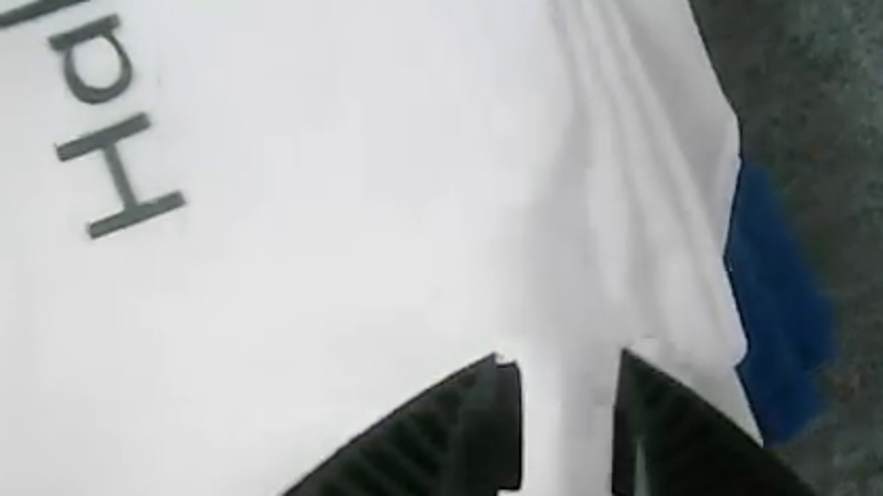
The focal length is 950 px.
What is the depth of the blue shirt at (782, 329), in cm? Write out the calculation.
True span ≈ 5.6 cm
Edges: (764, 170), (795, 436)
Span in pixels = √((795 - 764)² + (436 - 170)²) = 268 px
Distance from the camera = focal length × true span / span in pixels = 950 × 5.6 / 268 = 19.9 cm
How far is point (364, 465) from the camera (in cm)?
10.9
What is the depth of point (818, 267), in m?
0.212
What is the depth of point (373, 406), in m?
0.169
